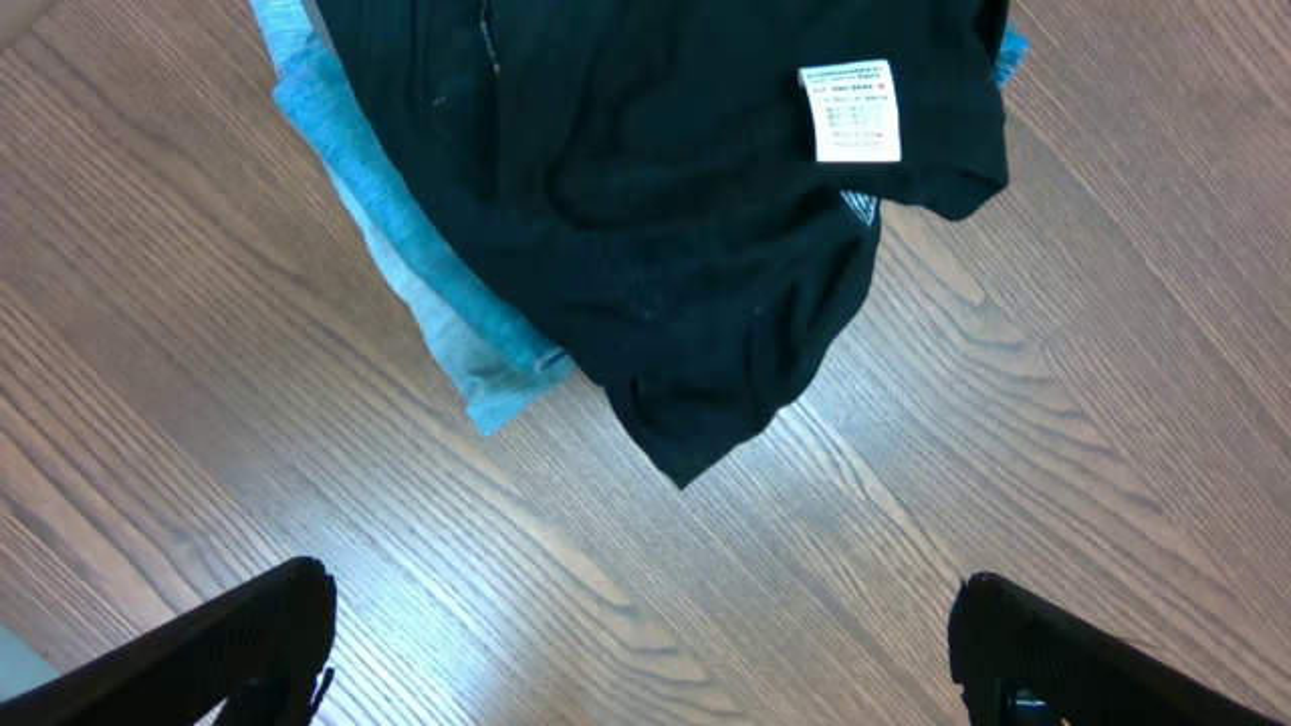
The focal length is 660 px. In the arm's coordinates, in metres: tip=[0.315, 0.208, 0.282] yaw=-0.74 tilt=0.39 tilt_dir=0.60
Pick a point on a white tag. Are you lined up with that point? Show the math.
White tag: pixel (854, 107)
Spot straight below the gripper: (606, 411)
Gap right in the image ≈ 0.067 m
Gap up in the image ≈ 0.100 m
Image right, in the arm's axes = (cos(yaw), sin(yaw)) = (cos(-0.74), sin(-0.74)) = (0.738, -0.674)
Image up, in the arm's axes = (-sin(yaw), cos(yaw)) = (0.674, 0.738)
Move = gap right × image right + gap up × image up = 0.067 × (0.738, -0.674) + 0.100 × (0.674, 0.738) = (0.117, 0.029) m
Goal = tip + move = (0.315, 0.208) + (0.117, 0.029) = (0.432, 0.237) m
Length of the move = √(0.117² + 0.029²) = 0.121 m
Lined up (within 0.02 m)? 0.121 ≥ 0.02, so no
